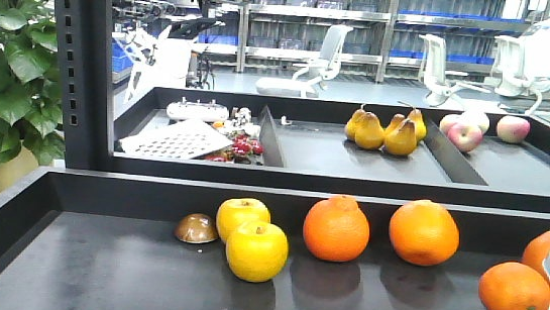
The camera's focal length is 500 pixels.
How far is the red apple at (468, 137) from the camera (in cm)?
143.3
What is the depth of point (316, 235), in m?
0.731
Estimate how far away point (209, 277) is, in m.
0.686
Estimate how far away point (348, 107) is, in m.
1.576
